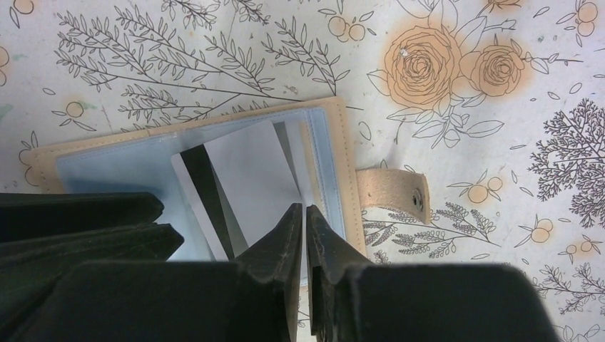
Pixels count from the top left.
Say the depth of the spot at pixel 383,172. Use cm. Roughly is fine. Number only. 17
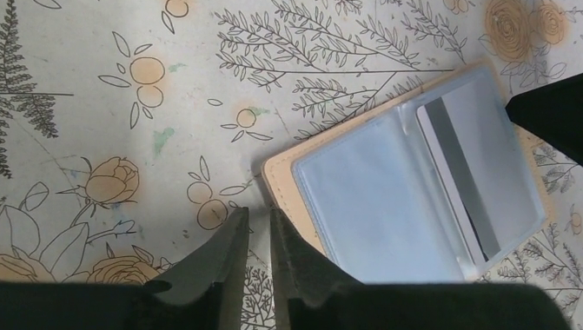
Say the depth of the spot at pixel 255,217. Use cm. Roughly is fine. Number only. 15
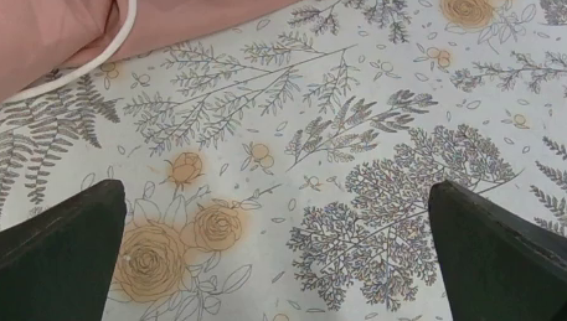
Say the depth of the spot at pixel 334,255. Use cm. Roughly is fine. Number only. 31
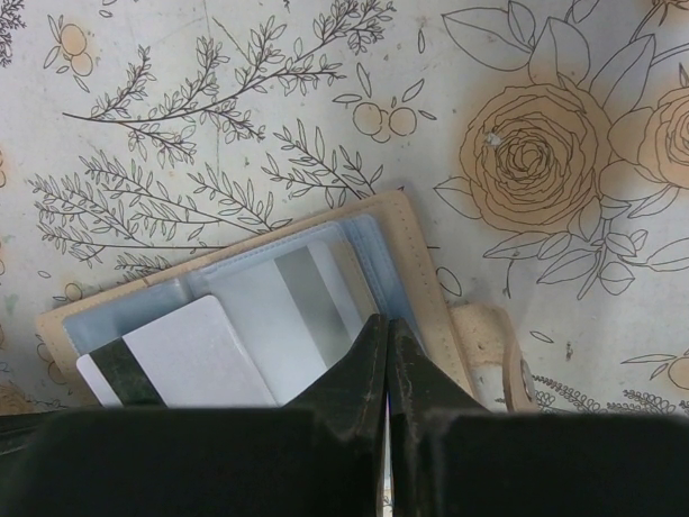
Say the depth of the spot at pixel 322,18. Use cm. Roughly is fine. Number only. 14
